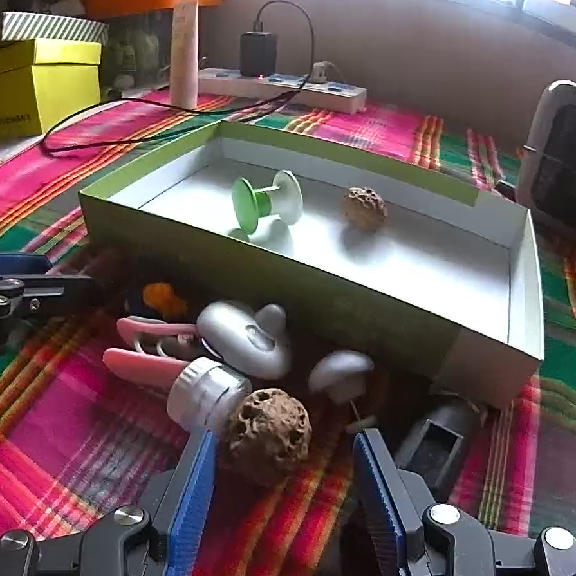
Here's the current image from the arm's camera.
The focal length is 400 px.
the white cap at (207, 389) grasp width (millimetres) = 21
